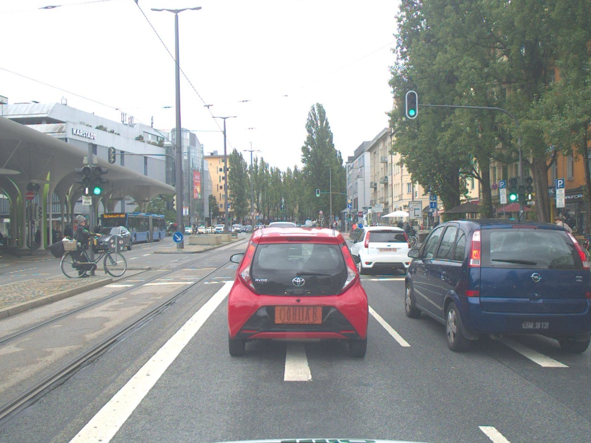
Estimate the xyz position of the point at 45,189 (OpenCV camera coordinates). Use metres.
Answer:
(-19.64, -2.36, 46.96)

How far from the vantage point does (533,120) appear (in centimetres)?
2130

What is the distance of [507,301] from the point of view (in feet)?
22.1

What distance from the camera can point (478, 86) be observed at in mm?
32167

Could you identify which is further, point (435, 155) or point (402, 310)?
point (435, 155)

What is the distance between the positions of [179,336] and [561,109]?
684 inches

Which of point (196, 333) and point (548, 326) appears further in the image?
point (196, 333)

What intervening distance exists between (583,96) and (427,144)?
2068cm

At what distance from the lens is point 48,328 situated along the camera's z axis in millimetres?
8674

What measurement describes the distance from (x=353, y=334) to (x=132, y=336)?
3264mm

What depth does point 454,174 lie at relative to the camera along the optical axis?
155ft

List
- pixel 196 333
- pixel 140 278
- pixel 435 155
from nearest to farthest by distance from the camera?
pixel 196 333 < pixel 140 278 < pixel 435 155

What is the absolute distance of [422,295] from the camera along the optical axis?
9.31m

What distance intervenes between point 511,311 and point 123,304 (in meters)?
7.26

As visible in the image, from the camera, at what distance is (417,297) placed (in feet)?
31.2

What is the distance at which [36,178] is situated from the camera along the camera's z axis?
4575cm

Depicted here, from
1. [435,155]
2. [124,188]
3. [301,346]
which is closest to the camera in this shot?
[301,346]

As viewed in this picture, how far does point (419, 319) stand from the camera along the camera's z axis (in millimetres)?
9802

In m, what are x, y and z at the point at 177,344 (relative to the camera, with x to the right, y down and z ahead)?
(-1.48, 1.47, 7.48)

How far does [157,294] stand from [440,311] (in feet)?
23.1

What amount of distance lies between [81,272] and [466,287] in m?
13.1

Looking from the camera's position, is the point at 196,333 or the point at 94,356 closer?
the point at 94,356

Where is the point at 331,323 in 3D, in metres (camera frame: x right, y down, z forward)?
(0.39, 1.05, 6.44)
